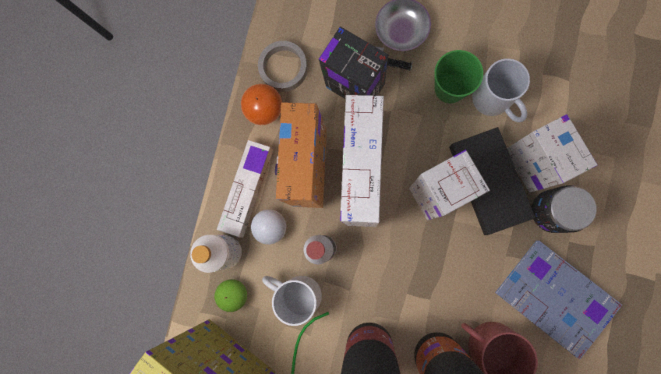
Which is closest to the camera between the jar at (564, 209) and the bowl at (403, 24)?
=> The jar.
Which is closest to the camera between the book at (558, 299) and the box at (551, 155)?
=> The box.
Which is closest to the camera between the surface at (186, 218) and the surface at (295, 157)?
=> The surface at (295, 157).
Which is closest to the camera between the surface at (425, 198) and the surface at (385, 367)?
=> The surface at (385, 367).
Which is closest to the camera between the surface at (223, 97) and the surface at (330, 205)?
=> The surface at (330, 205).
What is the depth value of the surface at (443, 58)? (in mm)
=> 884 mm.
